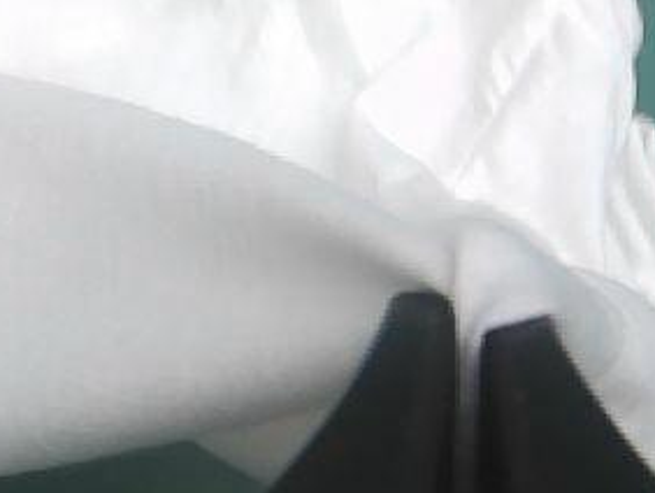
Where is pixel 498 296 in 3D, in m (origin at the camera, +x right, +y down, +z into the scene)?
(0.017, 0.005, 0.118)

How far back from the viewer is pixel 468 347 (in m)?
0.106

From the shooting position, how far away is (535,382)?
0.324ft

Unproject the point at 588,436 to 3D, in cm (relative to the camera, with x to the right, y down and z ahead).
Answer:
(2.0, 1.5, 9.1)

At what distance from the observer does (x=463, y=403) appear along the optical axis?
105mm

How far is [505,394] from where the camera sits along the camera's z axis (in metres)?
0.097

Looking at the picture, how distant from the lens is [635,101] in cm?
29.9

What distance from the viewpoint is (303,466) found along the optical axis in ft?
0.292

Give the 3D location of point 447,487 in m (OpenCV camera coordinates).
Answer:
(0.010, 0.019, 0.095)

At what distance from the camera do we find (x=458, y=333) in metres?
0.109

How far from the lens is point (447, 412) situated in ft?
0.318

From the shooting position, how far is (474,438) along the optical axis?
0.106m
